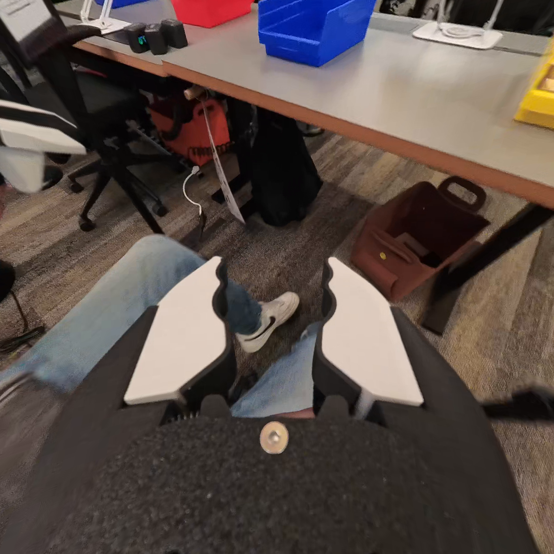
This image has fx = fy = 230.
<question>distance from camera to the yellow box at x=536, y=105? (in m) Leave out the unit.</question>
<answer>0.420</answer>
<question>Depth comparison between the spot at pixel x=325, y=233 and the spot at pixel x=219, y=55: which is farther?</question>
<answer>spot at pixel x=325, y=233</answer>
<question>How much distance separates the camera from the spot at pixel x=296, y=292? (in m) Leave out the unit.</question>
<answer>1.047</answer>
